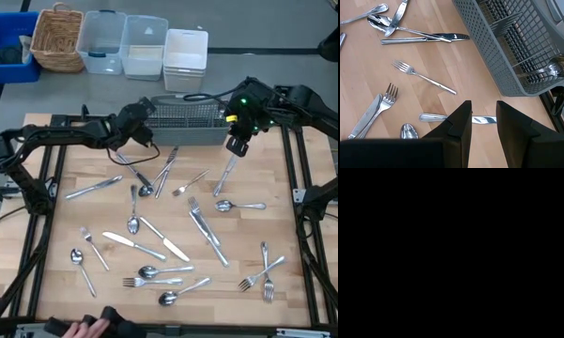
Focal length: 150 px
| sideways alignment to the spoon @ <556, 68> | right 16.5 cm |
| Up or down in image to aim the gripper at the knife @ <482, 120> | down |
| axial distance tip to the knife @ <482, 120> | 22.7 cm |
